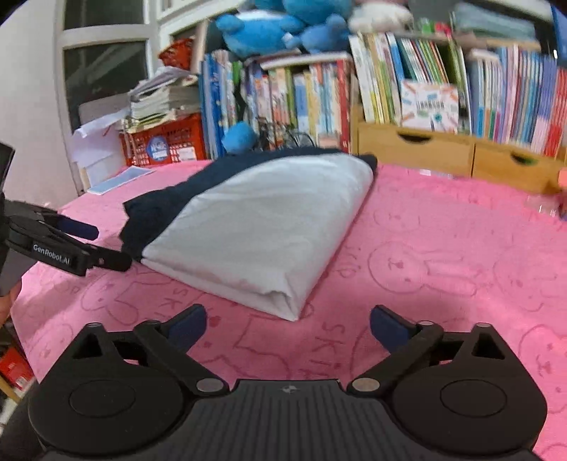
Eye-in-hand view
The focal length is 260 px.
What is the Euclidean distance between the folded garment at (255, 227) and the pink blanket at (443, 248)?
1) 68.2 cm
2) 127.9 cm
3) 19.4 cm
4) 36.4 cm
3)
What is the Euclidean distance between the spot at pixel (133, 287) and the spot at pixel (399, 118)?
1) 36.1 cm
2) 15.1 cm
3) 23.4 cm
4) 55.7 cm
4)
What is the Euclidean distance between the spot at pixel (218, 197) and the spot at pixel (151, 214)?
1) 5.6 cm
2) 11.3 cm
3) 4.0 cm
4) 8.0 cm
4)
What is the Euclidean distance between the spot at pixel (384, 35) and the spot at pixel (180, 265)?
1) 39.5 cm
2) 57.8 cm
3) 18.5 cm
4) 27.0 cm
2)
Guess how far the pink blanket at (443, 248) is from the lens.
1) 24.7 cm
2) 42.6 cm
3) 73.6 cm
1)
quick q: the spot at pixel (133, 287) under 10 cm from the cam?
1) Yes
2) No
2)
